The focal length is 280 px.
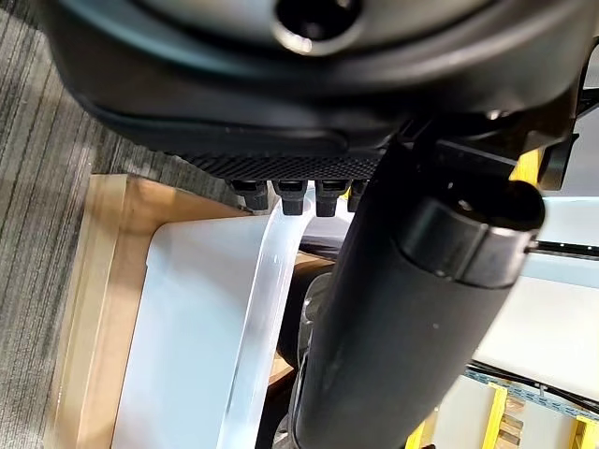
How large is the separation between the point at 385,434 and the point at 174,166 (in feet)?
2.08

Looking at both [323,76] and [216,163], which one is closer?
[323,76]

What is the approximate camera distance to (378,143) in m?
0.07

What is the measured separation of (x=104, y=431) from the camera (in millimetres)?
418

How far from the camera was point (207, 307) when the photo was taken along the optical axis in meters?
0.34

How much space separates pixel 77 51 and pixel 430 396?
0.368 feet

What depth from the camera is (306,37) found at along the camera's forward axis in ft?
0.15

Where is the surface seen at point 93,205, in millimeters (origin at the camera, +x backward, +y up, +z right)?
(-475, 50, -371)

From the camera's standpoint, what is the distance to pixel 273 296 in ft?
0.84

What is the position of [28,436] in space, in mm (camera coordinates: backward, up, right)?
(-470, -348, -493)

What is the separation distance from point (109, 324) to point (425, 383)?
0.49 meters

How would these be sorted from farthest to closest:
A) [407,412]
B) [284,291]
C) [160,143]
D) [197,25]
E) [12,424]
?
[12,424] → [284,291] → [407,412] → [160,143] → [197,25]

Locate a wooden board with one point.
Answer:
(94, 308)

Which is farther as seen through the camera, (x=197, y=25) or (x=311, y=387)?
(x=311, y=387)

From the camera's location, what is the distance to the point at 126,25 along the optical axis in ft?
0.14

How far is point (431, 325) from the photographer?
0.07m

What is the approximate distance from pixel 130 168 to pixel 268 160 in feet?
1.87

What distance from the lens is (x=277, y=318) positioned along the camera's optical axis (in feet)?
0.82
